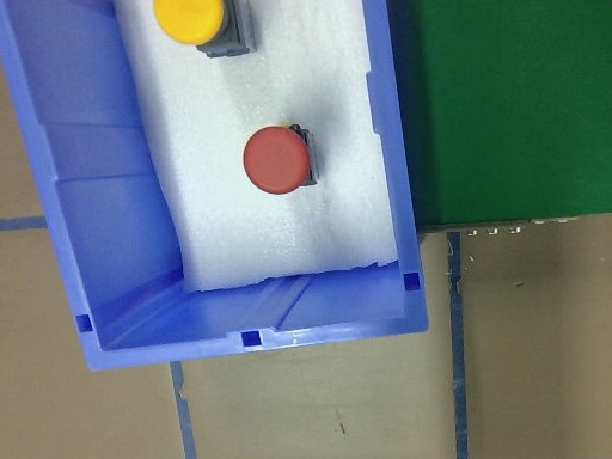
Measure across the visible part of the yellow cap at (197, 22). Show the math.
Actual size ≈ 3.5 cm
Edge pixels: (158, 22), (222, 22)
Size in pixels = 222 − 158 = 64 px
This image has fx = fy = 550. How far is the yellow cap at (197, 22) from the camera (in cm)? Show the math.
Depth = focal length × actual size / size in pixels = 550 × 3.5 / 64 = 30.1 cm
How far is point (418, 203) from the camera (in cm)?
35.5
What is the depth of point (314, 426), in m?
0.478
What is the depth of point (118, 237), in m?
0.348
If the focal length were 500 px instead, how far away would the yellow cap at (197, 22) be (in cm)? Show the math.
Depth = focal length × actual size / size in pixels = 500 × 3.5 / 64 = 27.3 cm
